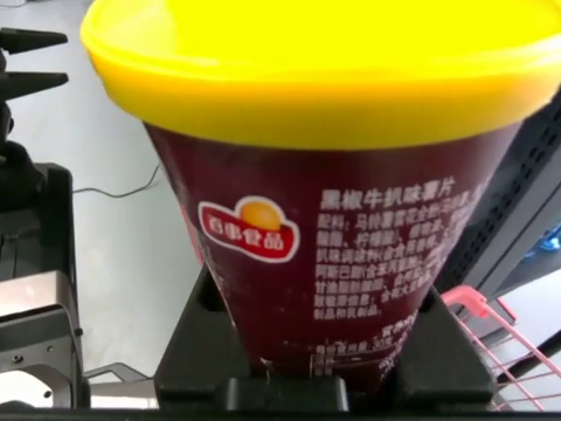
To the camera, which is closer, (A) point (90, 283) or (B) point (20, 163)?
(B) point (20, 163)

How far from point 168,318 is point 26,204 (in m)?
0.749

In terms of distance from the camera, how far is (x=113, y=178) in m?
1.582

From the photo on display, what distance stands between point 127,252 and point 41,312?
0.942m

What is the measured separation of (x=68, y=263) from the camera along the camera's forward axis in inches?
19.29

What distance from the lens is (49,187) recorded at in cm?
55.2

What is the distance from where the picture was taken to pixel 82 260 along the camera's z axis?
1.343 meters

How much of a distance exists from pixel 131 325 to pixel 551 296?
4.550 feet

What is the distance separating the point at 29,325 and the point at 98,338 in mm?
816

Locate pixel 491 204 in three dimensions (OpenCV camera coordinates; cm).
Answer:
(31.4, -1.0, 58.1)

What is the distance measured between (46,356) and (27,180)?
9.17 inches

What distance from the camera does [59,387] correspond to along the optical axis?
41.1cm

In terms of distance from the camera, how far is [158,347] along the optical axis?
3.726 ft

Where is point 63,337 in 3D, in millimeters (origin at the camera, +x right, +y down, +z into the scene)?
(-259, 152, 452)

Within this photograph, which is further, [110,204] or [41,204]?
[110,204]

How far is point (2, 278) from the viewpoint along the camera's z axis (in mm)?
460

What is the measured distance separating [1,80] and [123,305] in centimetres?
96.8

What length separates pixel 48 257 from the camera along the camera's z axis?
0.485m

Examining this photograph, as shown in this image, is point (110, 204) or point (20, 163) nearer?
point (20, 163)

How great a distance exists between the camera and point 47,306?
44.3cm

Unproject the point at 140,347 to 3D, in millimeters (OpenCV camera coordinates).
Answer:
(-416, 410, 1137)
